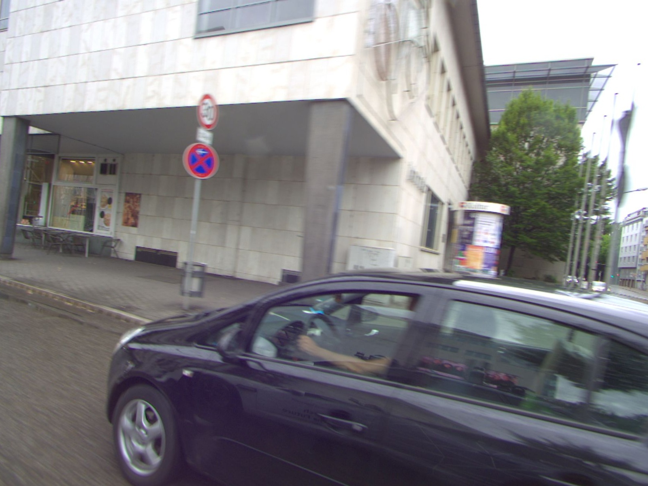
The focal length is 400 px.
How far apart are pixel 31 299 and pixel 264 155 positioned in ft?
22.8

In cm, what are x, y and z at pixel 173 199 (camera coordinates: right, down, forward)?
(-514, -144, 1365)

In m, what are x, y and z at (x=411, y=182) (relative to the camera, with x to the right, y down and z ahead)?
(2.48, -1.66, 11.43)

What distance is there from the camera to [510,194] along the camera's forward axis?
27073 millimetres

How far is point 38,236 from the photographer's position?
1537 cm

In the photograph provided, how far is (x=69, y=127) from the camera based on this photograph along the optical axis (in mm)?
11411

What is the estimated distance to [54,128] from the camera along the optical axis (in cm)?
1165

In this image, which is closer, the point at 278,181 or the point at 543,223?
the point at 278,181

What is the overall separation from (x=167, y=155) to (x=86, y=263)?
4.34m

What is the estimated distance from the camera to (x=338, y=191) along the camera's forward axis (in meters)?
6.96

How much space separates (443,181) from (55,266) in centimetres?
1393

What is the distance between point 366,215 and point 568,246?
20.7m

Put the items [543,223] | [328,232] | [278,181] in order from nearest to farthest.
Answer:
[328,232]
[278,181]
[543,223]

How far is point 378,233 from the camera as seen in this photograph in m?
10.6

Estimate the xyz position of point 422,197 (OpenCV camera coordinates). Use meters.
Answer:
(3.19, -1.42, 13.08)

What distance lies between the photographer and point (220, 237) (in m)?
12.7

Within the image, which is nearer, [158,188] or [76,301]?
[76,301]

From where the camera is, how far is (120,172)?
14777 mm

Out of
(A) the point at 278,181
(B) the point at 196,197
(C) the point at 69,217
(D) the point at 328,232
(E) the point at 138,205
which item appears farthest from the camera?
(C) the point at 69,217

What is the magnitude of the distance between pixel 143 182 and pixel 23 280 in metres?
6.36

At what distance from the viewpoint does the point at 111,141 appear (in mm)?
12618

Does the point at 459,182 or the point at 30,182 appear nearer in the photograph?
the point at 30,182

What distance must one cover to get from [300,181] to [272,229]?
5.33ft
